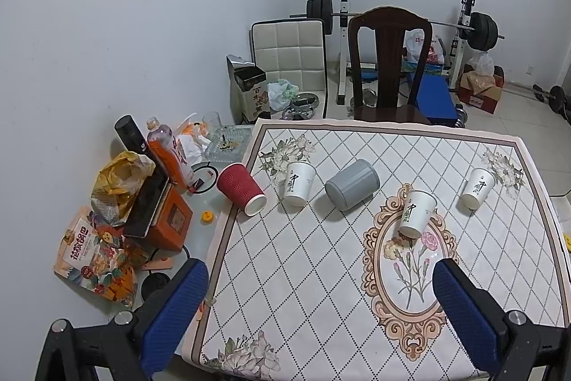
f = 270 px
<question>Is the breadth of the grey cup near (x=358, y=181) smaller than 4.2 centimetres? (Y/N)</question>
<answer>N</answer>
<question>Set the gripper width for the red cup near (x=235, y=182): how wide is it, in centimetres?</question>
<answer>7.3 centimetres</answer>
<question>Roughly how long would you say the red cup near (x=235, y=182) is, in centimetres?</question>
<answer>13.0 centimetres</answer>
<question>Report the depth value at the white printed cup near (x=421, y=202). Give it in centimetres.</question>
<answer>55.3 centimetres</answer>
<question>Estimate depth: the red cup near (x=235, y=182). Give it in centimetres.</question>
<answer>60.1 centimetres</answer>
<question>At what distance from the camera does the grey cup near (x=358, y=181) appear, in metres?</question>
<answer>0.586 metres</answer>
